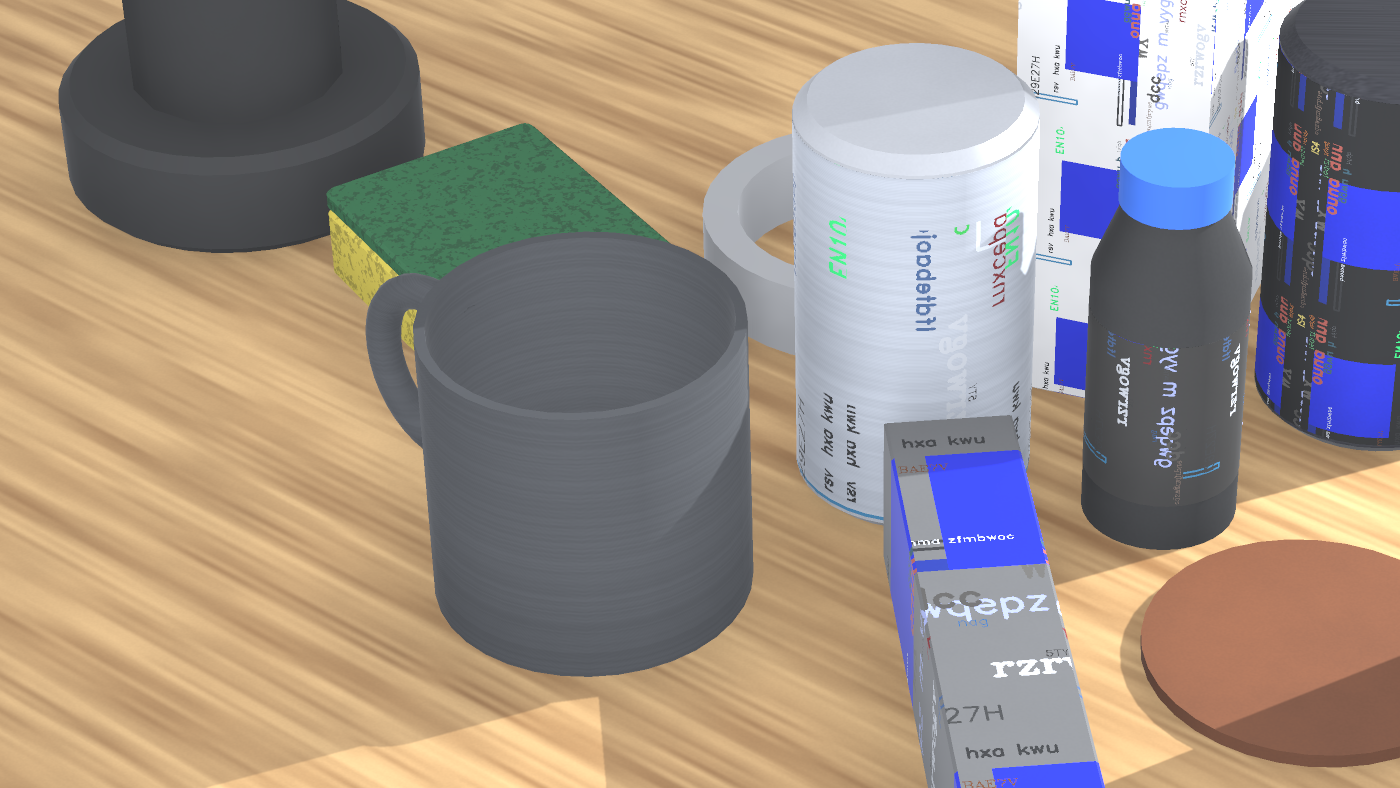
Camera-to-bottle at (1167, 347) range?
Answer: ~0.982m
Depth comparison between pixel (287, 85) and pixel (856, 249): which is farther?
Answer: Pixel (287, 85)
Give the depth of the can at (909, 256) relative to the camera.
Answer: ~0.974m
